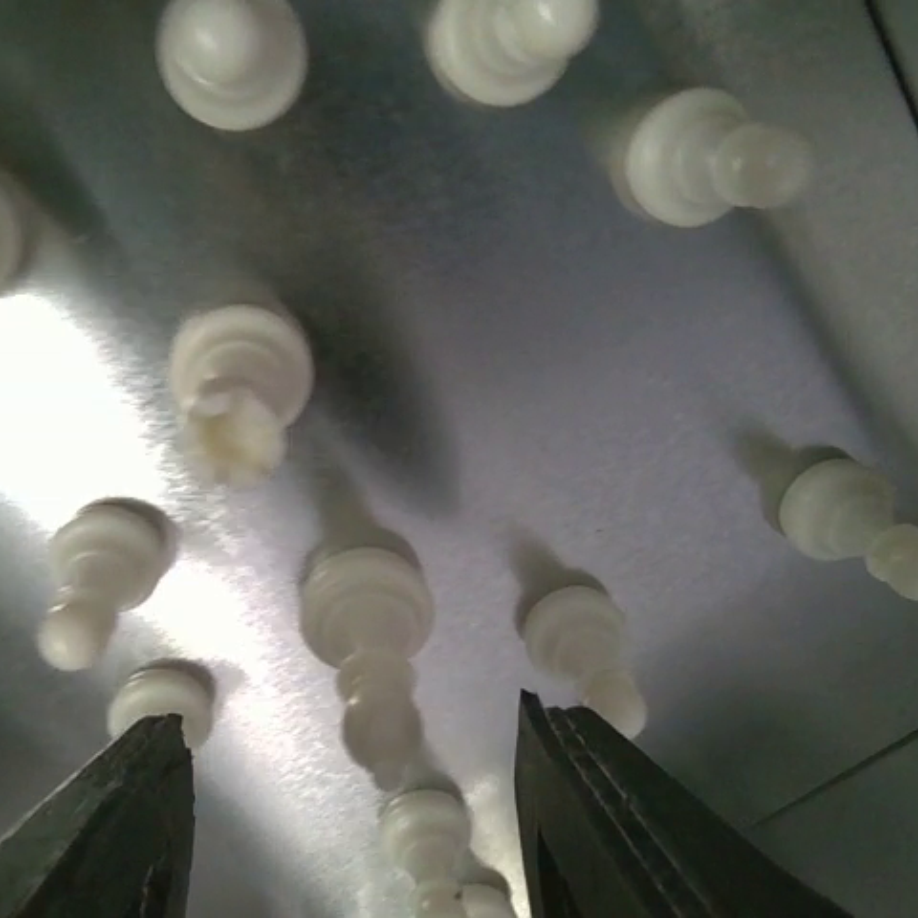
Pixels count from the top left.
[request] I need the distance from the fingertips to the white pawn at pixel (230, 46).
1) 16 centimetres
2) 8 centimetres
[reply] 2) 8 centimetres
